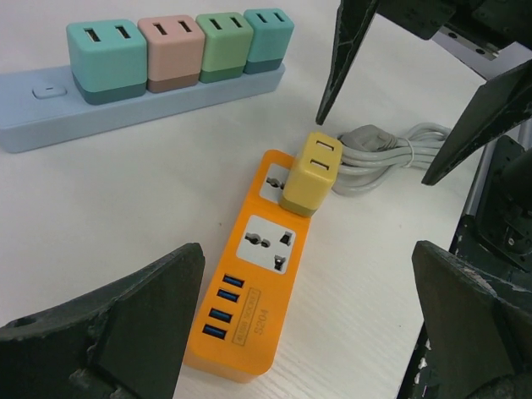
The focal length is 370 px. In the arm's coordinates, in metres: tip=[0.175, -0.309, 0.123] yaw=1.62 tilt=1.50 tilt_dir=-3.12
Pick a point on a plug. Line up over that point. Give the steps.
Plug: pixel (106, 42)
Going straight down, the gripper lands at: (258, 313)
Offset right in the image ≈ -0.116 m
Offset up in the image ≈ 0.136 m
Image right, in the arm's axes = (cos(yaw), sin(yaw)) = (cos(1.62), sin(1.62)) = (-0.049, 0.999)
Image up, in the arm's axes = (-sin(yaw), cos(yaw)) = (-0.999, -0.049)
Move = offset right × image right + offset up × image up = -0.116 × (-0.049, 0.999) + 0.136 × (-0.999, -0.049) = (-0.130, -0.123) m
Goal = tip + move = (0.175, -0.309) + (-0.130, -0.123) = (0.045, -0.432) m
Length of the move = √((-0.130)² + (-0.123)²) = 0.179 m
Lined up to begin with (within 0.02 m)? 0.179 ≥ 0.02, so no
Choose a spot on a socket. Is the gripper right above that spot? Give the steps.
Socket: pixel (266, 244)
Going straight down, the gripper lands at: (258, 313)
Offset right in the image ≈ 0.002 m
Offset up in the image ≈ 0.048 m
Image right, in the arm's axes = (cos(yaw), sin(yaw)) = (cos(1.62), sin(1.62)) = (-0.049, 0.999)
Image up, in the arm's axes = (-sin(yaw), cos(yaw)) = (-0.999, -0.049)
Move = offset right × image right + offset up × image up = 0.002 × (-0.049, 0.999) + 0.048 × (-0.999, -0.049) = (-0.048, 0.000) m
Goal = tip + move = (0.175, -0.309) + (-0.048, 0.000) = (0.127, -0.309) m
Length of the move = √((-0.048)² + 0.000²) = 0.048 m
Lined up (within 0.02 m)? 0.048 ≥ 0.02, so no
